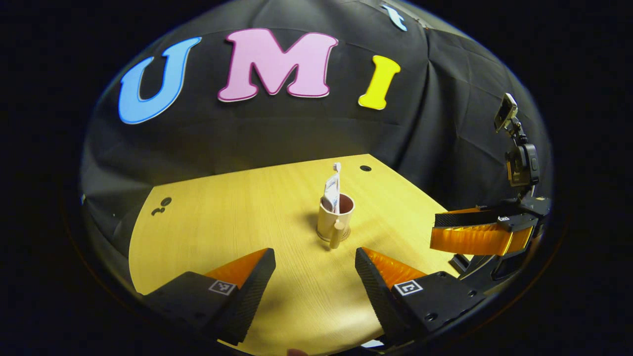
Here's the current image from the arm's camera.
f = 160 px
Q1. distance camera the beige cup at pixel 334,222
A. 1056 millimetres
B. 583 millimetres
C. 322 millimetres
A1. C. 322 millimetres

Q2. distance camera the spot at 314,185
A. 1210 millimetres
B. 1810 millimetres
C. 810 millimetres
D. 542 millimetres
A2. D. 542 millimetres

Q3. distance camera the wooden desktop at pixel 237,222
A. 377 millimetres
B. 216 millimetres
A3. A. 377 millimetres

